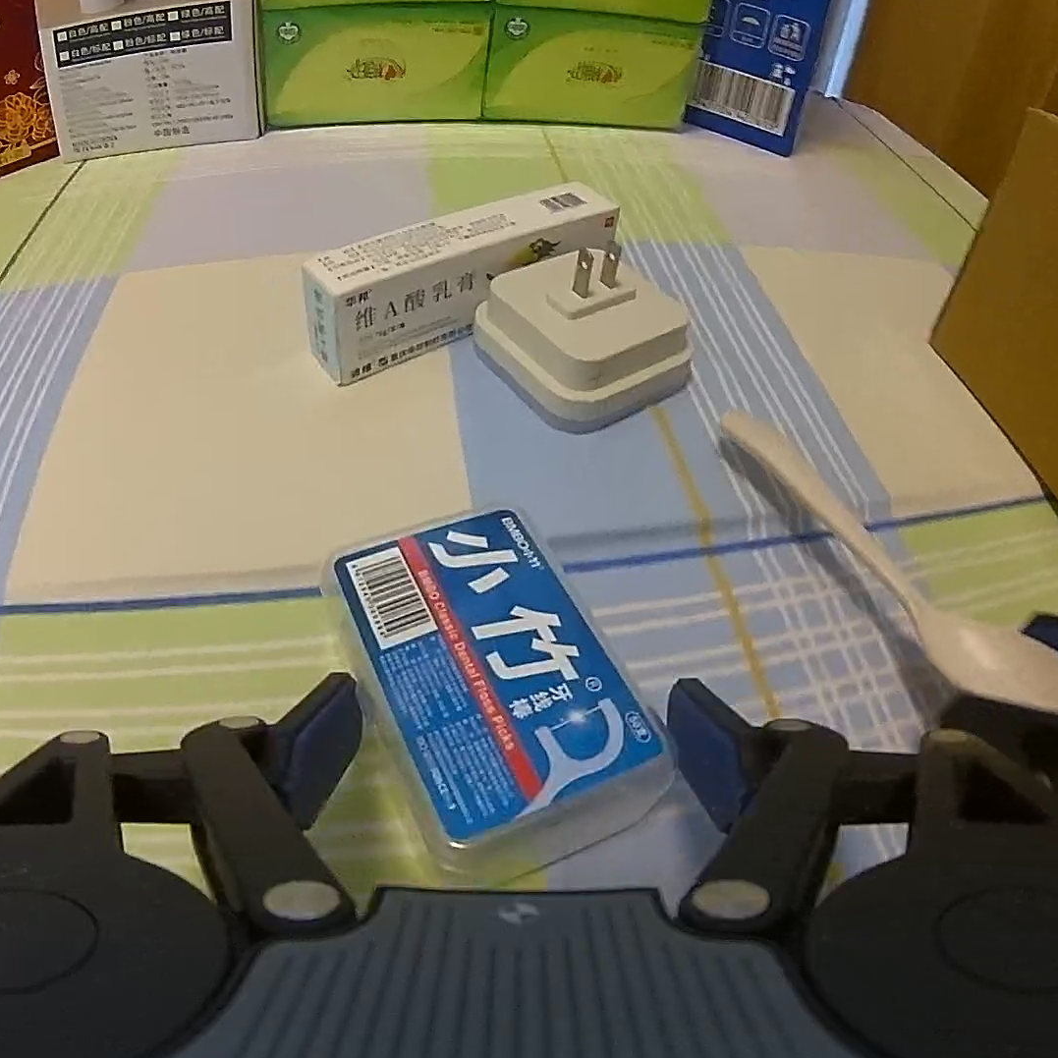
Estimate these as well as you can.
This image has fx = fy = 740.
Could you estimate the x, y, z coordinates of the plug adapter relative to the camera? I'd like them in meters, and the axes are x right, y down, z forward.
(0.022, -0.052, 0.226)

